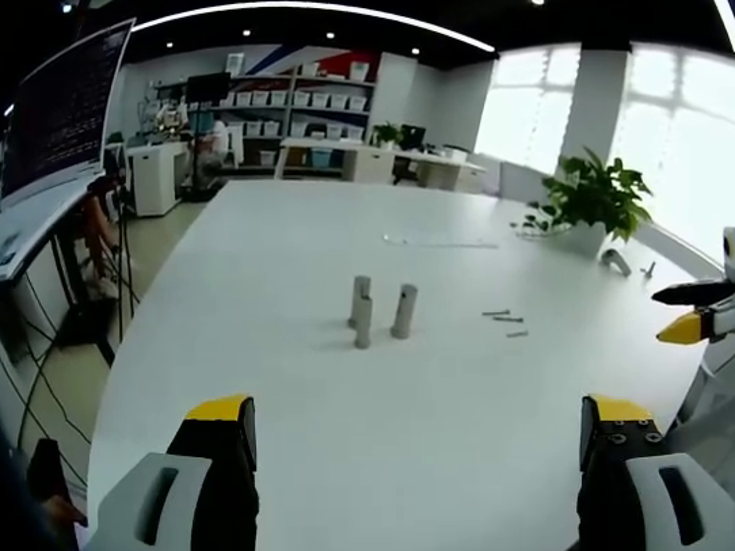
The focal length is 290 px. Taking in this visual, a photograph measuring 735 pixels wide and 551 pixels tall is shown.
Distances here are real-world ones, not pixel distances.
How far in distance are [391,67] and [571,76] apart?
11.701ft

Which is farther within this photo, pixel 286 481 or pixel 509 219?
pixel 509 219

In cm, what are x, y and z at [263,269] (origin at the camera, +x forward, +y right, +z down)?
(45.2, -17.1, -1.0)

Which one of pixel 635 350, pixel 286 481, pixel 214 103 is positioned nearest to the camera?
pixel 286 481

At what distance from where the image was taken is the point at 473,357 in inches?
12.77

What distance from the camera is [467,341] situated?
1.153ft

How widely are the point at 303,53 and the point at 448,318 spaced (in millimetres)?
6030

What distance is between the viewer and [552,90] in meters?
2.463

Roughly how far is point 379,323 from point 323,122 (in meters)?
5.311

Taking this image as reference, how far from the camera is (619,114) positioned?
1601 mm

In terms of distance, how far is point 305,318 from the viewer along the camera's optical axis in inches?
14.21

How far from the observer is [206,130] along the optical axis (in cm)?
299.9

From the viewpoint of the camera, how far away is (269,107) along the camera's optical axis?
436.9cm

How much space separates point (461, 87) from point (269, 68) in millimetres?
3686

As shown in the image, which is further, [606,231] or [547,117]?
[547,117]

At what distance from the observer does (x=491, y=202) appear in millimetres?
1201

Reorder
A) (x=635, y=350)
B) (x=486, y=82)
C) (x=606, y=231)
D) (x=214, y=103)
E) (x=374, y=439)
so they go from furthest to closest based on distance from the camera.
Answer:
(x=214, y=103) > (x=486, y=82) > (x=606, y=231) > (x=635, y=350) > (x=374, y=439)

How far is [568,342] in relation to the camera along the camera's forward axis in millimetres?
357

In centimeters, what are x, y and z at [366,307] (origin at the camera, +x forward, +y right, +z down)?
(30.2, -0.1, 3.3)

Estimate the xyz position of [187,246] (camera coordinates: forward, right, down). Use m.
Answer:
(0.492, -0.362, -0.056)

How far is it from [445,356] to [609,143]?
2944 mm

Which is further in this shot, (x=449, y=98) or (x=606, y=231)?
(x=449, y=98)

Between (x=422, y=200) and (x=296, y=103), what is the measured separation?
4.679m
